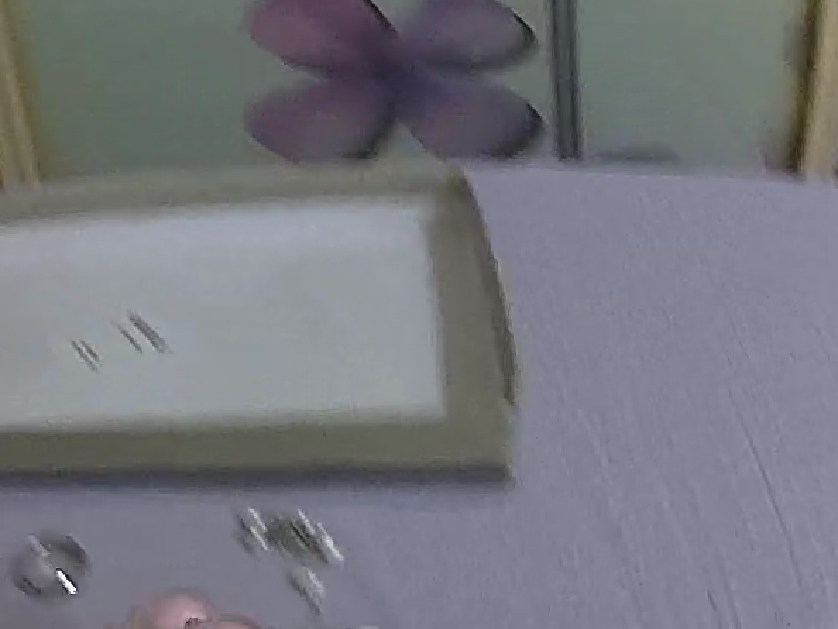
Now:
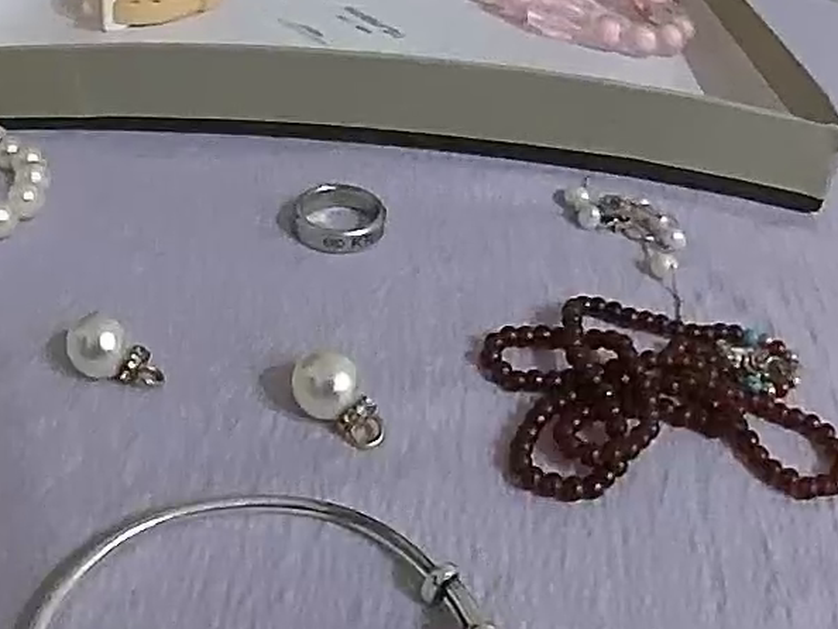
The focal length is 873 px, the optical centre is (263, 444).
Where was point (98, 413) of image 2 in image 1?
out of view
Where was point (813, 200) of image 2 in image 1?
[501, 472]
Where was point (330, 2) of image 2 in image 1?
[120, 309]
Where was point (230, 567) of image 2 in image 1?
out of view
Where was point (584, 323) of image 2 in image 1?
out of view
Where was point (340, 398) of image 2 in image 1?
out of view
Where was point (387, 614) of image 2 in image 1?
out of view
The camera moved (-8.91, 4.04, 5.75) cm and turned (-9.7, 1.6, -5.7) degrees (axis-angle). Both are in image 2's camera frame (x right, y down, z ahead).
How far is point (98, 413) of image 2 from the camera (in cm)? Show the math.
Match in image 1: out of view, so can't triangulate
Estimated depth ≈ 16.1 cm
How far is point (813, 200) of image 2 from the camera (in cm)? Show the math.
Match in image 1: (501, 472)
Lens distortion: too large to triangulate
Estimated depth ≈ 20.7 cm
